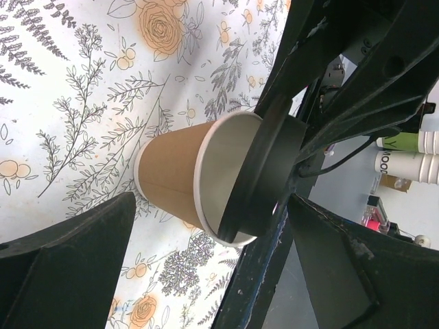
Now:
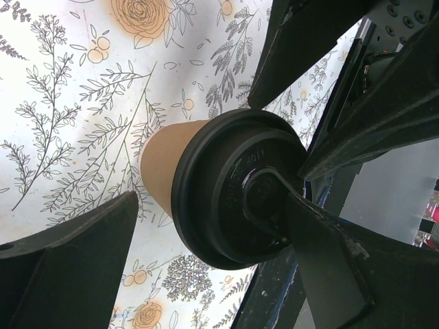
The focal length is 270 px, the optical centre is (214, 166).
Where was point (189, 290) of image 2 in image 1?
[180, 285]
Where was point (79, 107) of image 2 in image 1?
[106, 107]
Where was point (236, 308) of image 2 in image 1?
[217, 304]
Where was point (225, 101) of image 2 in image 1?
[219, 114]
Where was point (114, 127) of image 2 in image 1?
[132, 127]
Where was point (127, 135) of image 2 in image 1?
[141, 135]
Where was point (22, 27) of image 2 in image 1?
[68, 31]
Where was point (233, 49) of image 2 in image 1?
[227, 71]
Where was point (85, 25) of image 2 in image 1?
[117, 37]
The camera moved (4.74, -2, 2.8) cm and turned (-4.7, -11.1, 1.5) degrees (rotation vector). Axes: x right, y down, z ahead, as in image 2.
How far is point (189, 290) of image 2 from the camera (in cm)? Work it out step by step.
Same point in image 1: (180, 285)
Lens distortion: small
Corrected for the turn = (180, 285) rotated by (4.7, 11.1, -1.5) degrees = (236, 259)
Disparity in x = 236 - 189 = 47 px
Pixels from centre = 236 - 214 = 22 px
Depth = (focal length × move right - pixels from centre × move ahead) / disparity = (270 × 4.74 - 22 × 2.8) / 47 = (1279.8 - 61.6) / 47 = 1218.2 / 47 = 25.9 cm
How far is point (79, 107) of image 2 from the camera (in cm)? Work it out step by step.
Same point in image 1: (106, 107)
Lens distortion: small
Corrected for the turn = (106, 107) rotated by (4.7, 11.1, -1.5) degrees = (160, 89)
Disparity in x = 160 - 79 = 81 px
Pixels from centre = 160 - 214 = -54 px
Depth = (focal length × move right - pixels from centre × move ahead) / disparity = (270 × 4.74 - (-54) × 2.8) / 81 = (1279.8 - (-151.2)) / 81 = 1431 / 81 = 17.7 cm
